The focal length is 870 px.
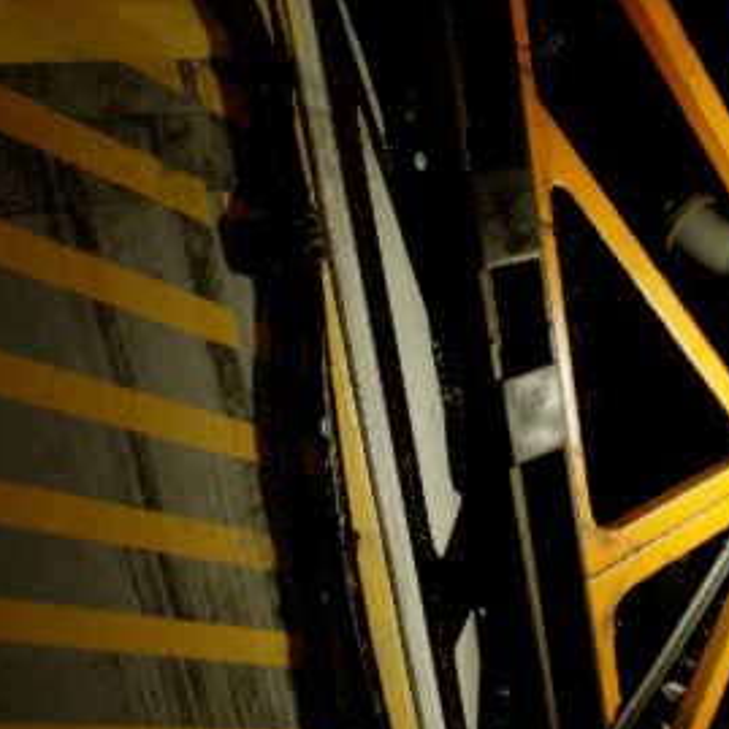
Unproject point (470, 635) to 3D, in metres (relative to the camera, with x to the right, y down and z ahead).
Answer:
(0.81, 2.02, 6.28)

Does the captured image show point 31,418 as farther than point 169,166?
No

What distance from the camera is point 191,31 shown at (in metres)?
3.45

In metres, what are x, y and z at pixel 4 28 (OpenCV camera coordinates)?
(-1.17, -1.10, 3.10)

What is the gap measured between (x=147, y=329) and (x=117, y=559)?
0.87 metres

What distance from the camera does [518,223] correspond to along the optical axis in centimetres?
439

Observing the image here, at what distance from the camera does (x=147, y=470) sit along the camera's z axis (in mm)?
3414

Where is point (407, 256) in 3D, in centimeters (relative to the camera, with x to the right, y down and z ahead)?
(33, -72, 596)

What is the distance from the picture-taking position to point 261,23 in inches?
139

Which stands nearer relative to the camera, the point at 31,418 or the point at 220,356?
the point at 31,418

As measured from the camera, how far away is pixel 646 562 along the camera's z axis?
5.20m

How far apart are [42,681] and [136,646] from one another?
344mm

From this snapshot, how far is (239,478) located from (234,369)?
45 centimetres

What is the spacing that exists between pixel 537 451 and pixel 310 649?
5.20 ft

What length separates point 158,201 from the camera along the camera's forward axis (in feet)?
11.2

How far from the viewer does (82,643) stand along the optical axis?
3.30 metres

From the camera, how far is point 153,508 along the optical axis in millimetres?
3430

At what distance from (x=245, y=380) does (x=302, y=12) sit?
1.63 meters

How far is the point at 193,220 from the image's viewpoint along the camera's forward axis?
3.48m

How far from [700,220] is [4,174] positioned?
6.33m
